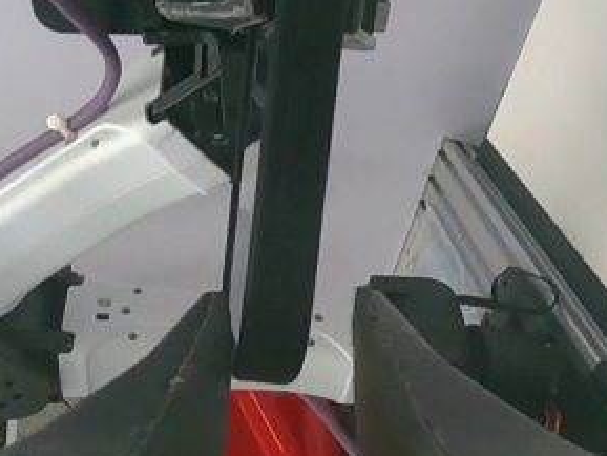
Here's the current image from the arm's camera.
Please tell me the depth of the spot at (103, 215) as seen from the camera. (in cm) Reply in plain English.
I'd estimate 40 centimeters.
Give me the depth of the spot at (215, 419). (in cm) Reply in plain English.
It's 11 centimeters away.
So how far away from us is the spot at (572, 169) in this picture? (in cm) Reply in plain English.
Its depth is about 61 centimeters.
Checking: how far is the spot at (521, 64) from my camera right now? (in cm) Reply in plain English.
I'd say 71 centimeters.
